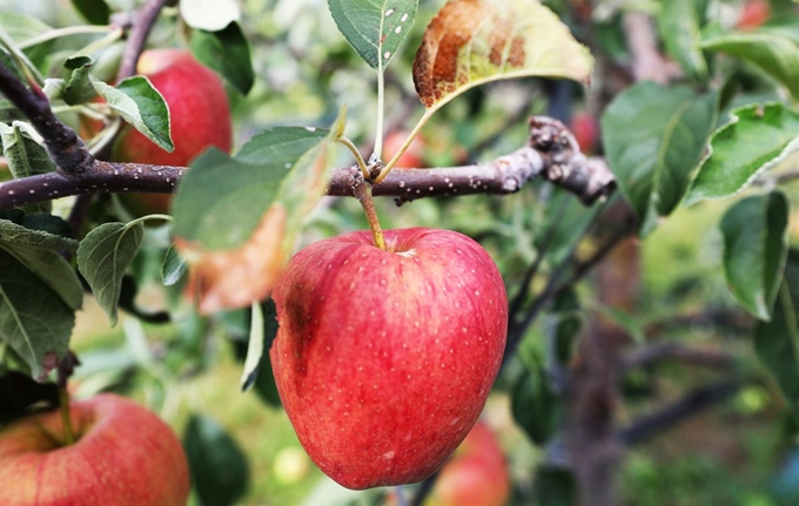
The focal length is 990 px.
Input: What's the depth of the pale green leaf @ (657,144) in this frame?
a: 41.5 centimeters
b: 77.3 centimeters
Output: a
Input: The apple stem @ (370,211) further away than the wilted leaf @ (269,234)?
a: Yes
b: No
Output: a
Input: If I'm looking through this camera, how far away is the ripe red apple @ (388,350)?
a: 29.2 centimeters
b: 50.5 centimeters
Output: a
